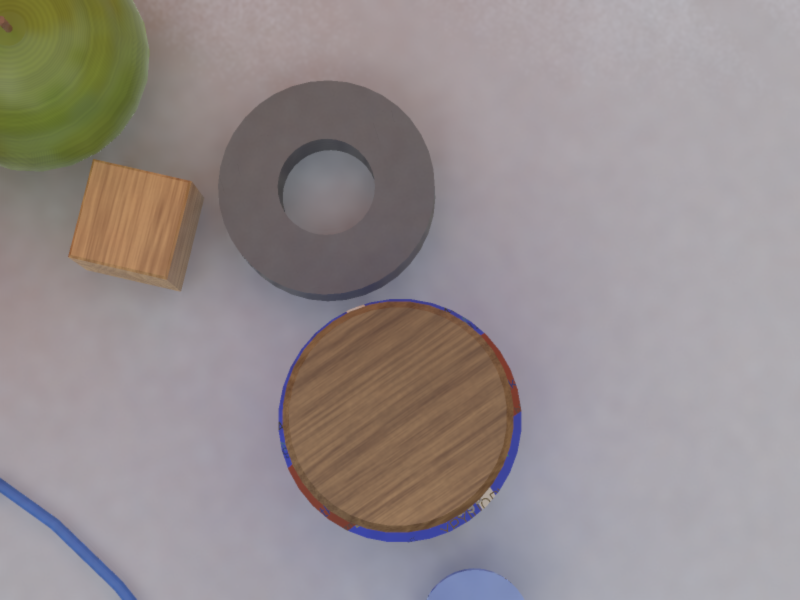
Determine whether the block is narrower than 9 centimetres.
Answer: Yes
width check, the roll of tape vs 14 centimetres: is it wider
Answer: No
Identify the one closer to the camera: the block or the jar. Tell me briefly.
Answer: Should be the jar.
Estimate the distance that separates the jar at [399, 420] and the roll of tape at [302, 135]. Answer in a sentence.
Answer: It's about 13.3 centimetres.
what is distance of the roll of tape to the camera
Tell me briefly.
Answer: Roughly 61.5 centimetres.
